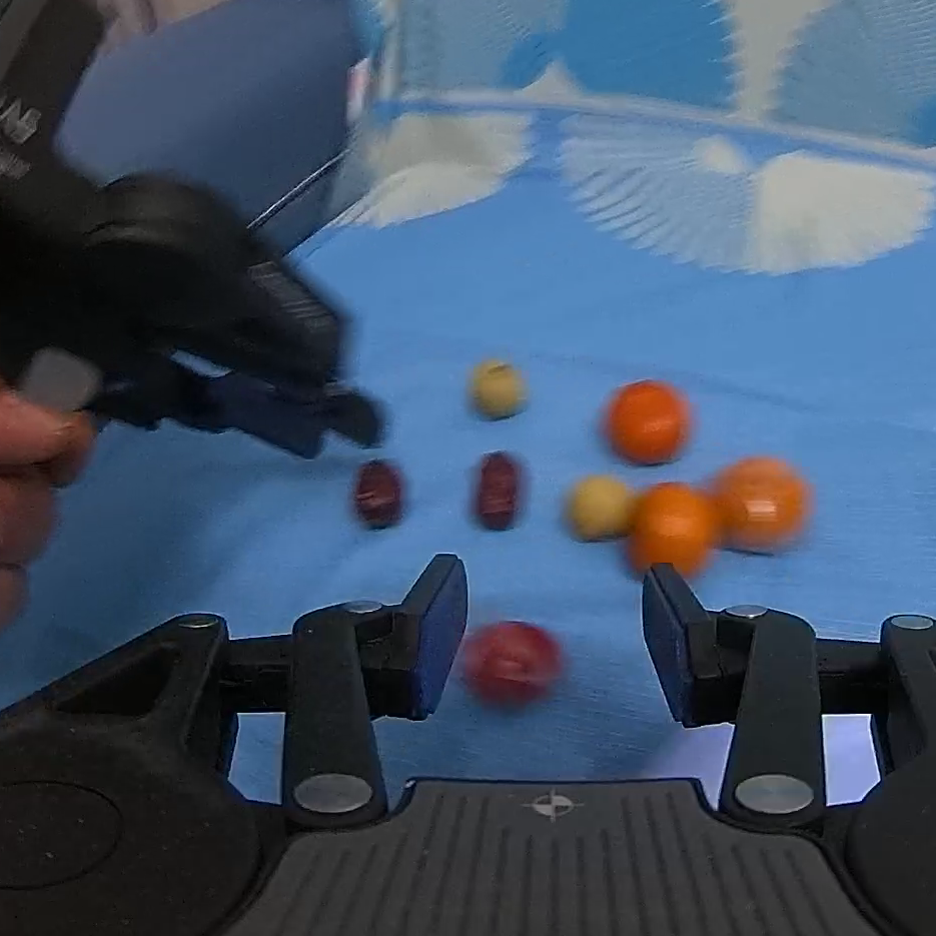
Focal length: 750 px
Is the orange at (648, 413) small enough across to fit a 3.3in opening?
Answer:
yes
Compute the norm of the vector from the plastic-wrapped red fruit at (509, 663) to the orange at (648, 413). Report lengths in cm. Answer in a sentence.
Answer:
The real-world distance between the plastic-wrapped red fruit at (509, 663) and the orange at (648, 413) is approximately 12.6cm.
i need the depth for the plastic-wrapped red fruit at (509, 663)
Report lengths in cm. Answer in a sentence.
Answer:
The plastic-wrapped red fruit at (509, 663) has a depth from the camera of 23.6cm.
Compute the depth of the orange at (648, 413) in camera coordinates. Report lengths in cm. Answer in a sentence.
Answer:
The range from the camera to the orange at (648, 413) is 31.6cm.
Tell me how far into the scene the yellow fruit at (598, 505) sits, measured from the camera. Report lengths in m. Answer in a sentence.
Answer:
Measured from the camera, the yellow fruit at (598, 505) is 0.288m away.
